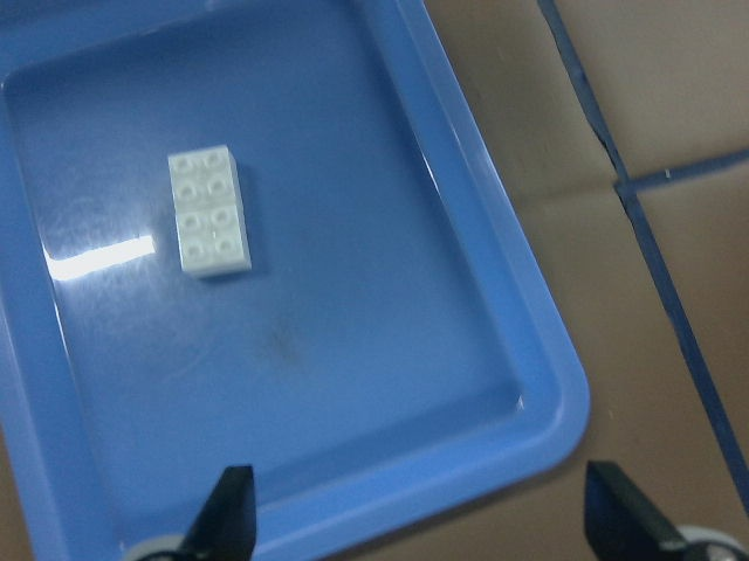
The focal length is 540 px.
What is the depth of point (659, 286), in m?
0.300
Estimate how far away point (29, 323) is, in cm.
27.4
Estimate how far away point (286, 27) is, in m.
0.329
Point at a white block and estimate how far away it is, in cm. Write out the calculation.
Pixel: (212, 233)
Edge pixels: (199, 150), (217, 274)
Apparent span = √((217 − 199)² + (274 − 150)²) = 125 px
True span ≈ 6.7 cm
Distance from the camera = focal length × true span / apparent span = 540 × 6.7 / 125 = 28.9 cm
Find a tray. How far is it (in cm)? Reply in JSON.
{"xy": [389, 365], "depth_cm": 28.9}
